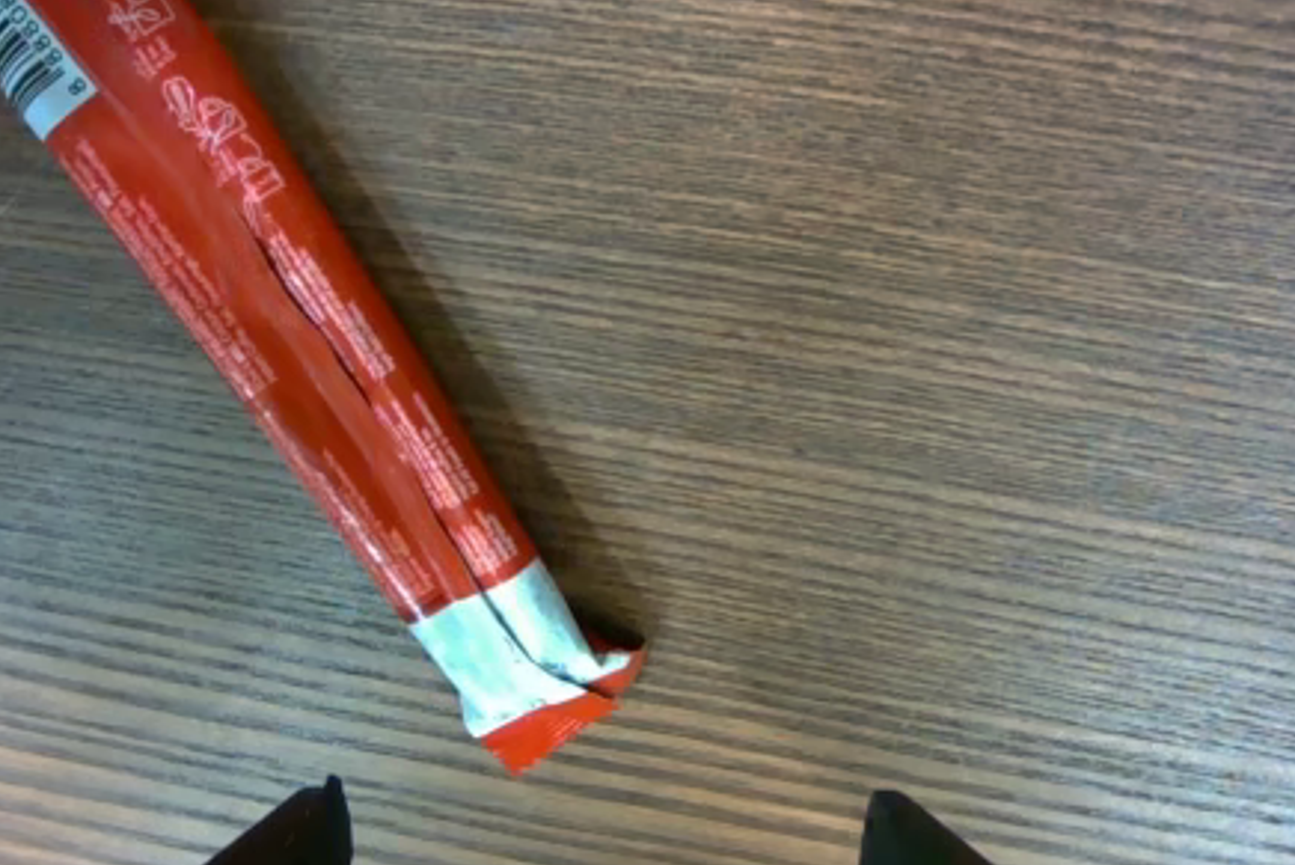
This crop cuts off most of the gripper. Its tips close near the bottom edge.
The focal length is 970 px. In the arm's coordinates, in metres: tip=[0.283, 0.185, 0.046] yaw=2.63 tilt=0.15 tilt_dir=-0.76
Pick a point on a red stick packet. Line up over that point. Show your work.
Red stick packet: at (108, 57)
Spot straight below the gripper: (659, 567)
Gap right in the picture ≈ -0.069 m
Gap up in the picture ≈ 0.072 m
Picture right, in the arm's axes = (cos(yaw), sin(yaw)) = (cos(2.63), sin(2.63)) = (-0.872, 0.490)
Picture up, in the arm's axes = (-sin(yaw), cos(yaw)) = (-0.490, -0.872)
Move = gap right * picture right + gap up * picture up = -0.069 * (-0.872, 0.490) + 0.072 * (-0.490, -0.872) = (0.025, -0.097) m
New position = tip + move = (0.283, 0.185) + (0.025, -0.097) = (0.308, 0.088) m
Distance to move = sqrt(0.025^2 + (-0.097)^2) = 0.100 m
Lined up before the move (within 0.02 m)? 0.100 >= 0.02, so no
